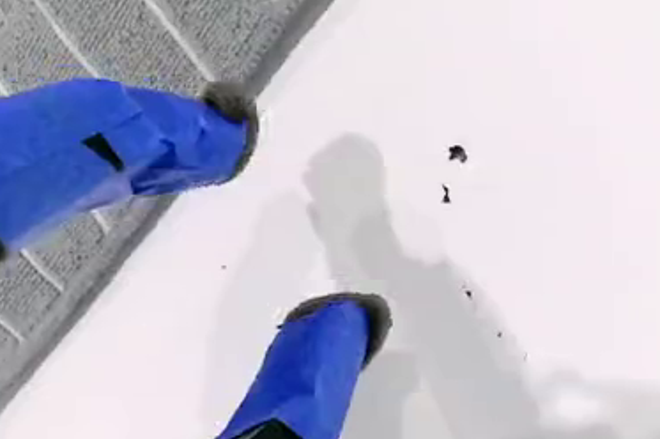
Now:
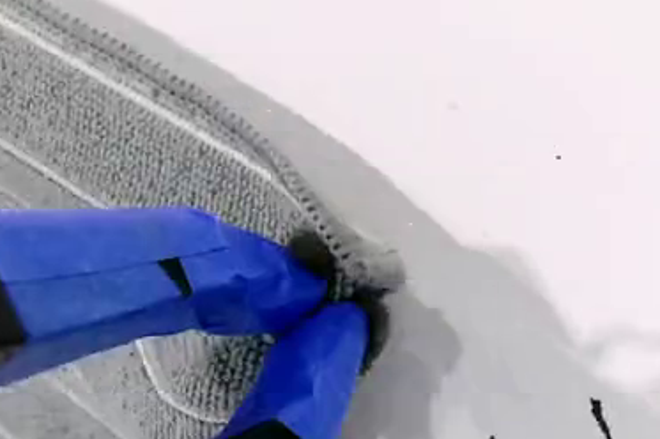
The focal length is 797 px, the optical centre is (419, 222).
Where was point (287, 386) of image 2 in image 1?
on the gripper
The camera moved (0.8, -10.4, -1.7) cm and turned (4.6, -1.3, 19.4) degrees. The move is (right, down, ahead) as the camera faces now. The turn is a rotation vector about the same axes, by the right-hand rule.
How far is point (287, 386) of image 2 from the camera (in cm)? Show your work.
Same point in image 1: it moves with the camera, so can't triangulate
Depth ≈ 11.4 cm
